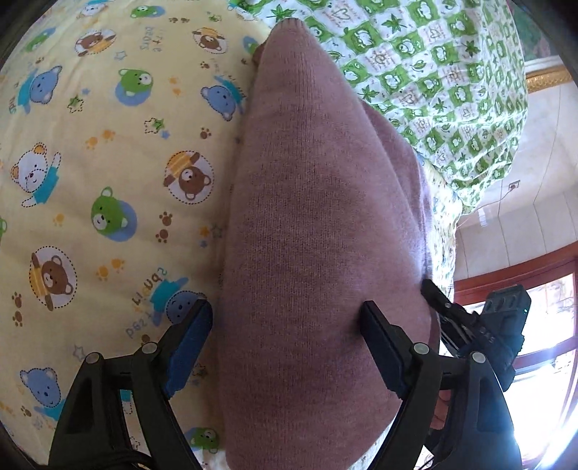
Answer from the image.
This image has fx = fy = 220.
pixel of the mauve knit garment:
x=318, y=253
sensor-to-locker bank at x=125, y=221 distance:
Not in view
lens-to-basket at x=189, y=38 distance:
No basket in view
